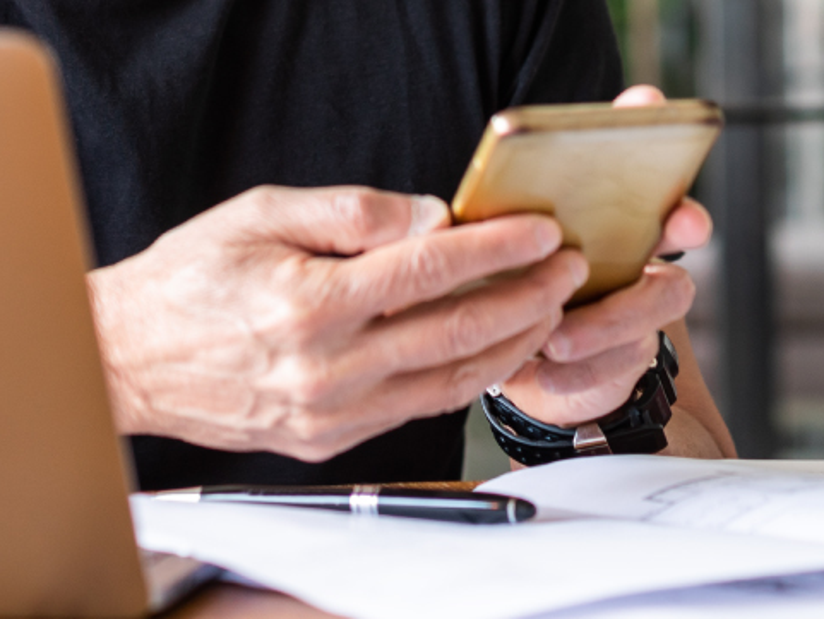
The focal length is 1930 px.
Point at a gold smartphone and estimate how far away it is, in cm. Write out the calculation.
Position in the image: (593, 177)
Edges: (458, 191), (703, 165)
Size in pixels = sqrt((703 - 458)**2 + (191 - 165)**2) = 246 px
Physical size ~ 7.5 cm
Distance = focal length * physical size / size in pixels = 1930 * 7.5 / 246 = 58.8 cm
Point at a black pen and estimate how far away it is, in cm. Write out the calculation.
Position in the image: (367, 503)
Edges: (155, 494), (531, 510)
Size in pixels = sqrt((531 - 155)**2 + (510 - 494)**2) = 376 px
Physical size ~ 13.0 cm
Distance = focal length * physical size / size in pixels = 1930 * 13.0 / 376 = 66.7 cm
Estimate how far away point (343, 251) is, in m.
0.66
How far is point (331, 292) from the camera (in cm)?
64.3
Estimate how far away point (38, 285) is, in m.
0.45
